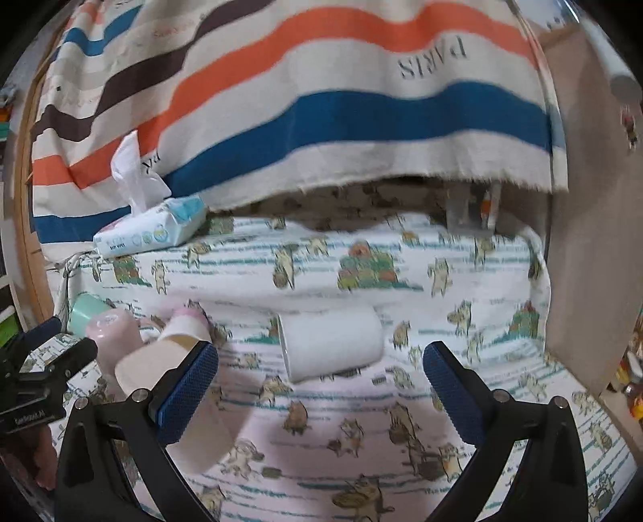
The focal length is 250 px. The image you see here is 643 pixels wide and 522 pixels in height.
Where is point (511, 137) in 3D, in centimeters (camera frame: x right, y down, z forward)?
(21.2, -14.9, 18.3)

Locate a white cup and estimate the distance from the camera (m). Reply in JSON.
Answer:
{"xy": [332, 345], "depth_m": 0.247}

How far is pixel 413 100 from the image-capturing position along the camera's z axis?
0.838ft

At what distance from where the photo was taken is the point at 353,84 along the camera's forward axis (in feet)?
0.717

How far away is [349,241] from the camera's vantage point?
0.297m

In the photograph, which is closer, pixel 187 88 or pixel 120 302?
pixel 187 88

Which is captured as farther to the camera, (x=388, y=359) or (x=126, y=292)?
(x=126, y=292)

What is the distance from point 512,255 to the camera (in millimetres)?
284

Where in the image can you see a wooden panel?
(595, 241)

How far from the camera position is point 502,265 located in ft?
0.947

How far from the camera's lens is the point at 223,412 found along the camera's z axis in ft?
0.722

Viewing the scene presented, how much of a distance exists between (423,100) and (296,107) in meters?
0.170

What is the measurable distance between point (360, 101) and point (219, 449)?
0.379m

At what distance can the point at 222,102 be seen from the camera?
0.916 ft

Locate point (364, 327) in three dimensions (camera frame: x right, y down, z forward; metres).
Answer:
(0.048, 0.062, 0.264)

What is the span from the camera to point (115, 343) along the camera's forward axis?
0.207m

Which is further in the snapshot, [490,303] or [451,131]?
[490,303]

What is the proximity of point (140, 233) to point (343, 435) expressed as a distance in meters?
0.374

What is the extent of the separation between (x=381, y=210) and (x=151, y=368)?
38.5 cm
